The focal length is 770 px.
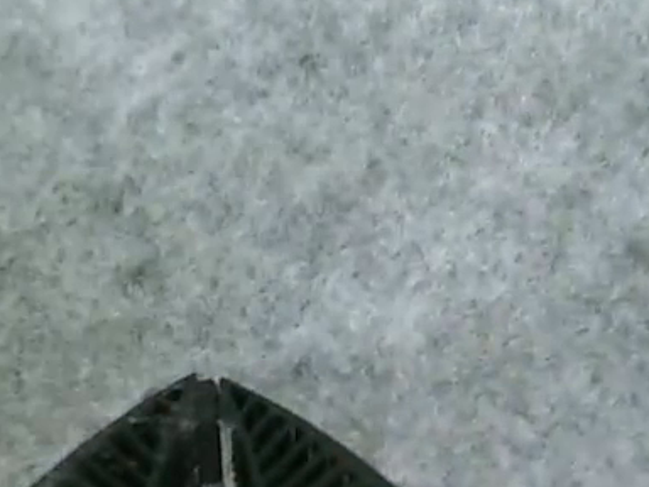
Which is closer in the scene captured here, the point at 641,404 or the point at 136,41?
the point at 136,41

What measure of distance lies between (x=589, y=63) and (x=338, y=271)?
0.181 ft

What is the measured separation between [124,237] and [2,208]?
0.062 feet

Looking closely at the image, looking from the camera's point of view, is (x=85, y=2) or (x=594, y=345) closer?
(x=85, y=2)

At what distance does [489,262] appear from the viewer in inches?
5.30

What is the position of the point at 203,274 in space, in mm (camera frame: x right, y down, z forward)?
(-20, 5, 124)

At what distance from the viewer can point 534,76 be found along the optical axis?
5.28 inches

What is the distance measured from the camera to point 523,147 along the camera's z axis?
0.134 meters

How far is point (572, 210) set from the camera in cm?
13.7

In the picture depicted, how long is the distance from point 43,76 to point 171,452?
60mm

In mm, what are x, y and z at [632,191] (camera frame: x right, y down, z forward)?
(54, -9, 140)

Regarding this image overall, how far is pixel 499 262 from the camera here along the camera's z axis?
0.135 m

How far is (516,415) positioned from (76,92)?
3.63 inches

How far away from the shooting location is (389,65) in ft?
0.421

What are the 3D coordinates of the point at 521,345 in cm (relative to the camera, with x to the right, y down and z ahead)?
(3.5, 1.8, 13.7)

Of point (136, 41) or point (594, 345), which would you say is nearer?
point (136, 41)

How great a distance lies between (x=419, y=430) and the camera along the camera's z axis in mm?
134

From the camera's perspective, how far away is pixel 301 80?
0.125 meters

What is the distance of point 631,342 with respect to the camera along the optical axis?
5.59 inches

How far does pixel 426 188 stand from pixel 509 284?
0.074 ft

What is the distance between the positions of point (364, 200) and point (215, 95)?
1.16 inches
